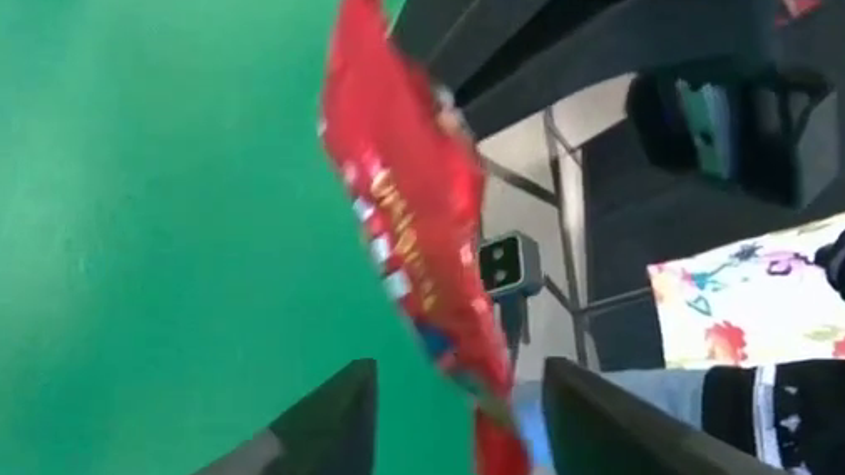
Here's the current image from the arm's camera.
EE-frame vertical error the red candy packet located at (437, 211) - Up by 4.0 centimetres
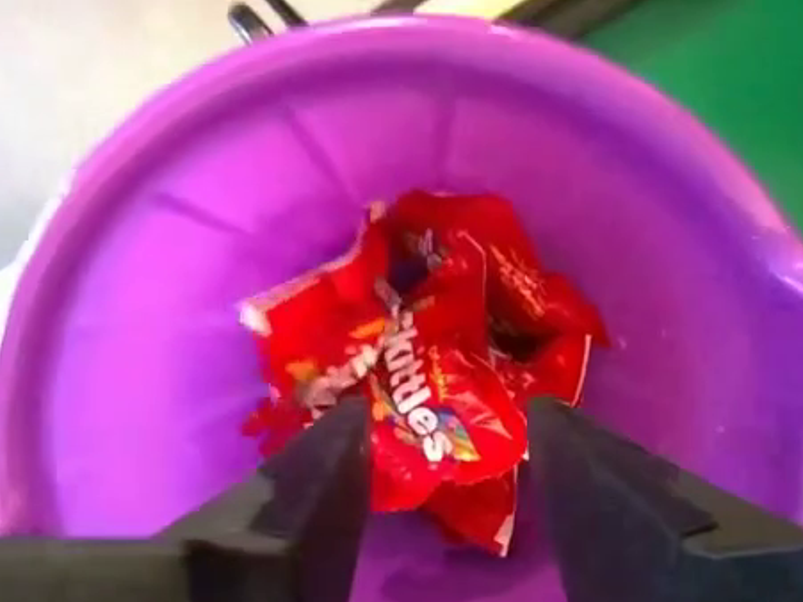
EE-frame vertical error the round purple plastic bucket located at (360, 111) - Up by 5.6 centimetres
